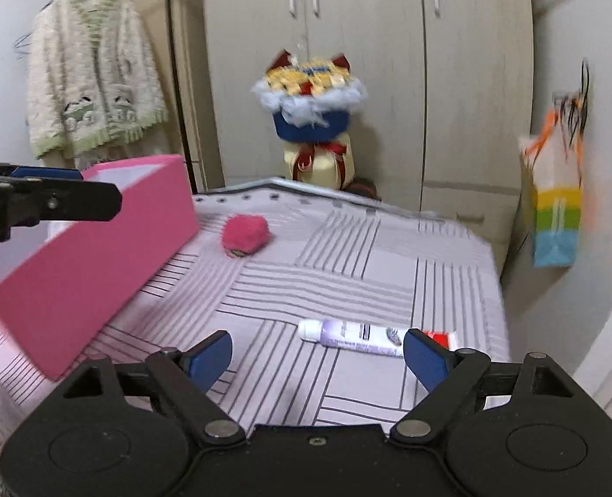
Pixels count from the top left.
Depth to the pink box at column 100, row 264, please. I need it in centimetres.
The camera is 27.3 centimetres from the pink box at column 100, row 264.
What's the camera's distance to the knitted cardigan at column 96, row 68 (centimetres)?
Roughly 84.7 centimetres.
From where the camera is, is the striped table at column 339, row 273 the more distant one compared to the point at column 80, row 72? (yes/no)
No
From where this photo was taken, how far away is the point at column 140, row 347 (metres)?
Approximately 0.261 metres.
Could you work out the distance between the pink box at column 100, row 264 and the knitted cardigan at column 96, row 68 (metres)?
My estimate is 1.035 metres.
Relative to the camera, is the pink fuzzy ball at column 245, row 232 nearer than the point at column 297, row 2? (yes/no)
Yes
